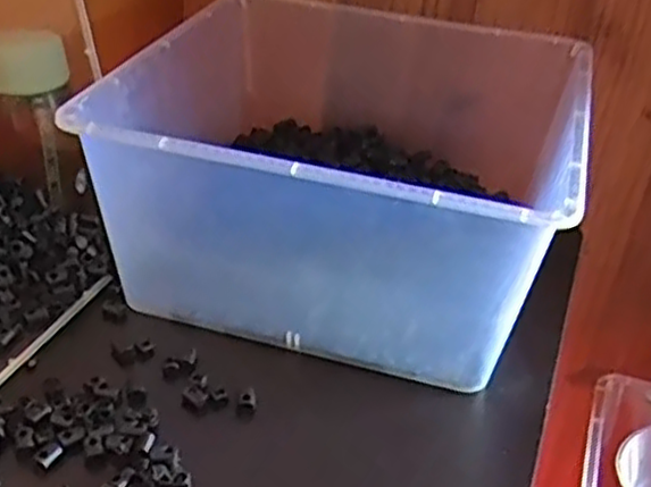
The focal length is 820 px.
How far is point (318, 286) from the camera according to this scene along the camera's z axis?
500mm

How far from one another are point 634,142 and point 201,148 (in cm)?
43.3

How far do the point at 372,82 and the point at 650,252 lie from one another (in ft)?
1.092

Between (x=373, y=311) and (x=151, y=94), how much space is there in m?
0.211

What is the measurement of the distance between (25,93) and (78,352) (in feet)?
0.645

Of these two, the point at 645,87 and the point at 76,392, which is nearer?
the point at 76,392

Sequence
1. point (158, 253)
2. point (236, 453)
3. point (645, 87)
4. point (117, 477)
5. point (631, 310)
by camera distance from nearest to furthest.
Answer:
point (117, 477) < point (236, 453) < point (158, 253) < point (645, 87) < point (631, 310)

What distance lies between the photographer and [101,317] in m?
0.546

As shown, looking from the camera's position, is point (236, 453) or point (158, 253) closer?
point (236, 453)

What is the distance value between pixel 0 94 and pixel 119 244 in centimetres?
15.7

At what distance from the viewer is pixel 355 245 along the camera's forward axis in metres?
0.466

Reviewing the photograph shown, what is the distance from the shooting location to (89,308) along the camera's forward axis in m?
0.547

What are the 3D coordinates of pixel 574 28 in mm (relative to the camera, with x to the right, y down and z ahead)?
(193, -167, 652)

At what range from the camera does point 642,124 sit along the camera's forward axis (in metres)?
0.706

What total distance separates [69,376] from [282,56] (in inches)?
13.34

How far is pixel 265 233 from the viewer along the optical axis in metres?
0.480

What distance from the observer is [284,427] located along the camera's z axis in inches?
18.84

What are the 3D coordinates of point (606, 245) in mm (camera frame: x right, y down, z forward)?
(279, 3, 825)

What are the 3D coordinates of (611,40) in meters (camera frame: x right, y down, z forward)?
(0.225, -0.160, 0.660)

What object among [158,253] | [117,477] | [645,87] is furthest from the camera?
[645,87]

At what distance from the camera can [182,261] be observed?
0.512m

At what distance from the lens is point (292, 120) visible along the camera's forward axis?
72.8 centimetres

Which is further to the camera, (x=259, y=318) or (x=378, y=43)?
(x=378, y=43)
